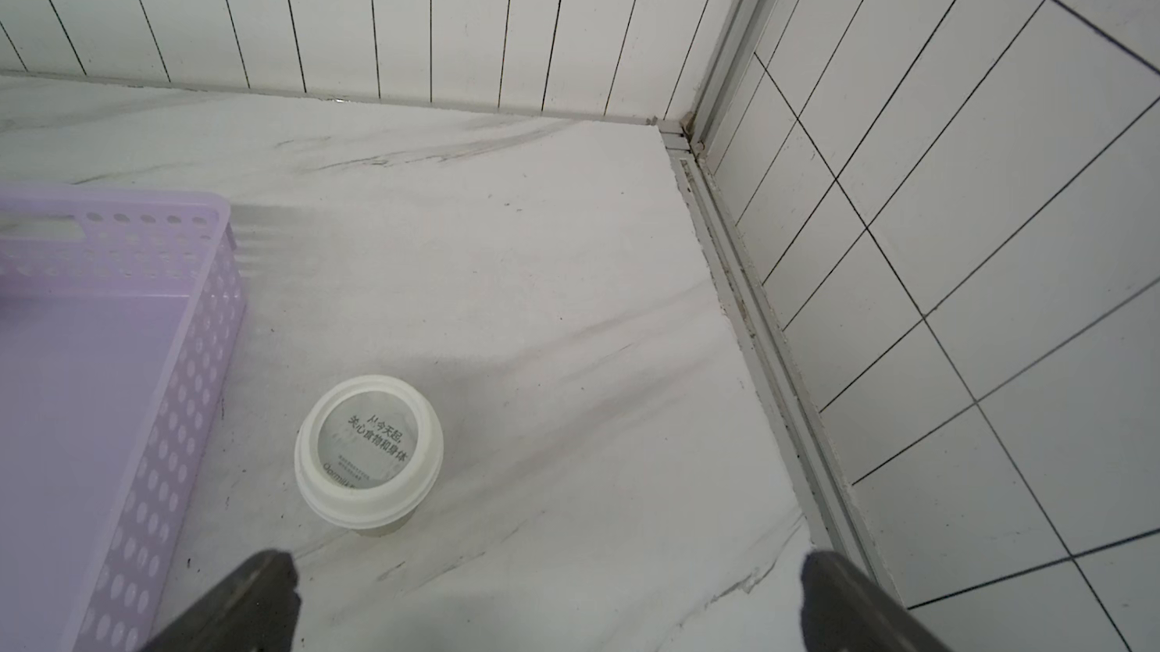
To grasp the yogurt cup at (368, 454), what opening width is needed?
7 cm
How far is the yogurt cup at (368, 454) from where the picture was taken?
27 cm
